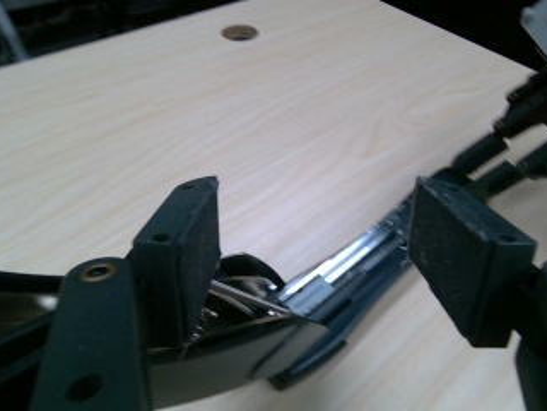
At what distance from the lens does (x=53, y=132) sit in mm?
358

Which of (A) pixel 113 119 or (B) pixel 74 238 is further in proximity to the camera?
(A) pixel 113 119

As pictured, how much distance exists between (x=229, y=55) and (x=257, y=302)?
1.274 feet

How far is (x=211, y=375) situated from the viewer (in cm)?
12.7

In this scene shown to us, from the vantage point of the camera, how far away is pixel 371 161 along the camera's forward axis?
340 mm

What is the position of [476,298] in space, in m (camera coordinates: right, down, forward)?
(0.042, 0.019, 0.075)

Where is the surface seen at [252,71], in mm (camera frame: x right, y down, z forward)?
(-25, -159, 438)

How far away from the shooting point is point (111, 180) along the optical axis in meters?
0.319

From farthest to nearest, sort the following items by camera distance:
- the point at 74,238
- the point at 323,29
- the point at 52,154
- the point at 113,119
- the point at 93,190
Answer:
1. the point at 323,29
2. the point at 113,119
3. the point at 52,154
4. the point at 93,190
5. the point at 74,238

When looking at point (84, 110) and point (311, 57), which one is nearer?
point (84, 110)

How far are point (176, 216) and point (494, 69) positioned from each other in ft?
1.700

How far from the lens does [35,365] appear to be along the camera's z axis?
0.209ft

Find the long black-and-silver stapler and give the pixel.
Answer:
[347,264]

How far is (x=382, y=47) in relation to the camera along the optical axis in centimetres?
48.8

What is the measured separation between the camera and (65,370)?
5.2 cm

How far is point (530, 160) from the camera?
0.247m

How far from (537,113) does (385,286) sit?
16.0cm

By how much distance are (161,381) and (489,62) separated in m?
0.544
